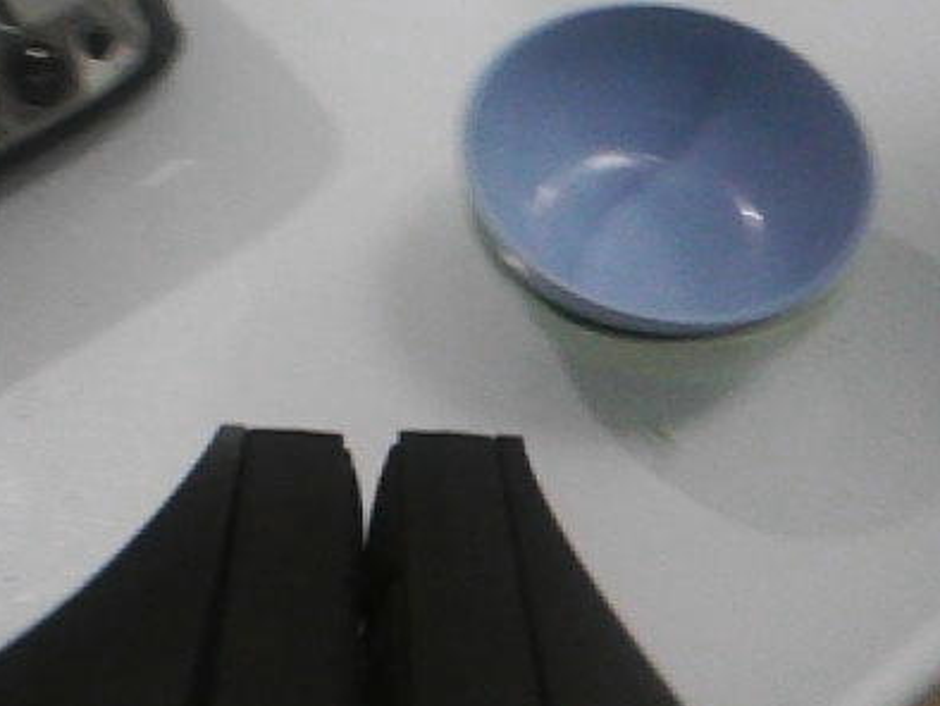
[request] For the blue bowl, is its width over 60 millimeters? Answer yes or no.
[reply] Yes
